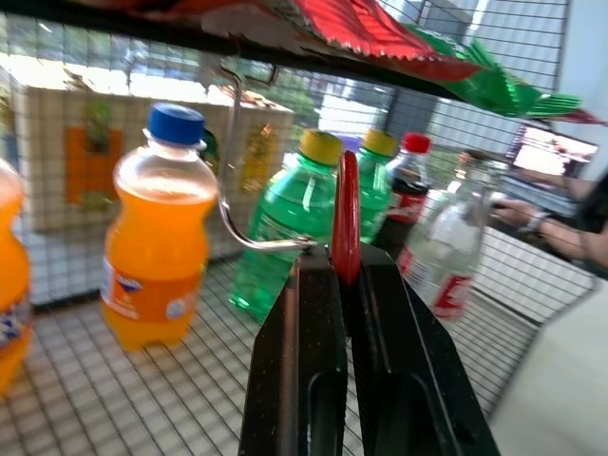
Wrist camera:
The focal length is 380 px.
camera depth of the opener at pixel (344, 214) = 81 mm.
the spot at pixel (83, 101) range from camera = 311 mm.
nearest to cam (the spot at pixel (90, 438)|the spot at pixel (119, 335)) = The spot at pixel (90, 438).
